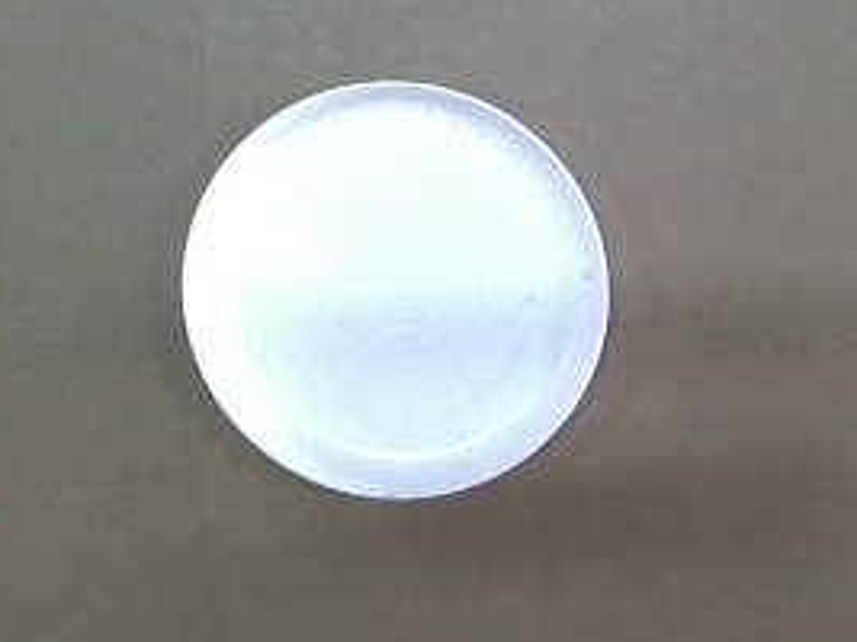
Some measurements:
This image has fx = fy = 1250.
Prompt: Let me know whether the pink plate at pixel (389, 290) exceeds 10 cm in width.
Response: yes

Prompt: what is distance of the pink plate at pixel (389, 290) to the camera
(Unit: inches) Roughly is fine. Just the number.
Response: 22

